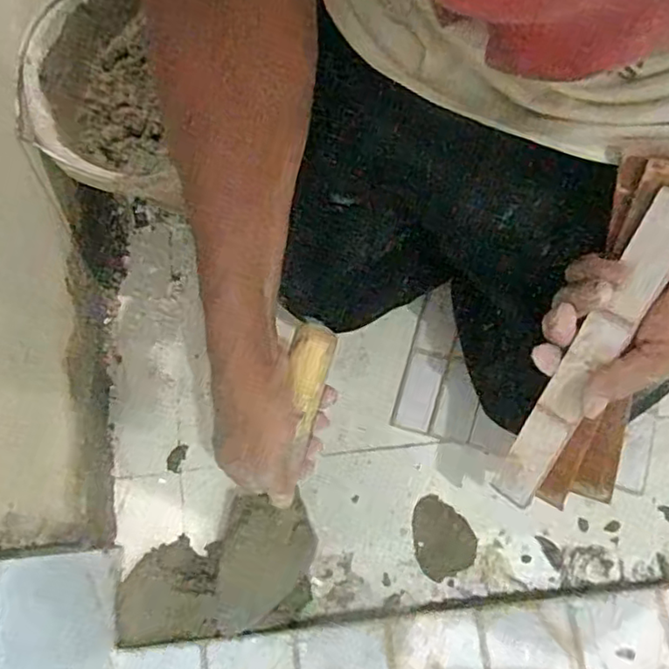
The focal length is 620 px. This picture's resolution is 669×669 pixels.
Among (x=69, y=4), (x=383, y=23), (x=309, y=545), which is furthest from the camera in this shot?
(x=69, y=4)

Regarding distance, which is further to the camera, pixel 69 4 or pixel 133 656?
pixel 69 4

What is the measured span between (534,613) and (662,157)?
0.397 metres

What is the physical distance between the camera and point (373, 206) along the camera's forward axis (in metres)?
0.518

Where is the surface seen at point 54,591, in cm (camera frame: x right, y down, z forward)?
(-21.6, 19.8, 46.1)

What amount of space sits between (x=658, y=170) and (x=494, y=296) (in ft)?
0.515

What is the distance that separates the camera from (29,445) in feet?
1.606

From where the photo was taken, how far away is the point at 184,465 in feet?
2.026

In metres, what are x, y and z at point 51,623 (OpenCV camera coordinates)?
(-0.214, 0.218, 0.449)

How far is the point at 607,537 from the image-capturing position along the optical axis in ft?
1.905

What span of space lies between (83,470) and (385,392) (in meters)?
0.303

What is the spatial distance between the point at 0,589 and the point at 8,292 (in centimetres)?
22.9

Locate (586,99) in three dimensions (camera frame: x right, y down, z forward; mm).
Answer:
(167, -155, 425)

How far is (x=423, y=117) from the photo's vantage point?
1.569 ft

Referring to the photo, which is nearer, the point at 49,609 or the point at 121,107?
the point at 49,609

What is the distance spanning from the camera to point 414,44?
1.465 feet

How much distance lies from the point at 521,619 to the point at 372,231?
372 mm

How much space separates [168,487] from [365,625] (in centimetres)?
23.7

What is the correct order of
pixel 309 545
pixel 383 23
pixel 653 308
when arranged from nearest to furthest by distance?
pixel 653 308
pixel 383 23
pixel 309 545

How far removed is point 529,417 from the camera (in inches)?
18.02

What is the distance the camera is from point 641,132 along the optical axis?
1.348 feet

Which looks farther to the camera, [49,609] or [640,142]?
[49,609]

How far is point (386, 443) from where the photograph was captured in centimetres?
62.1
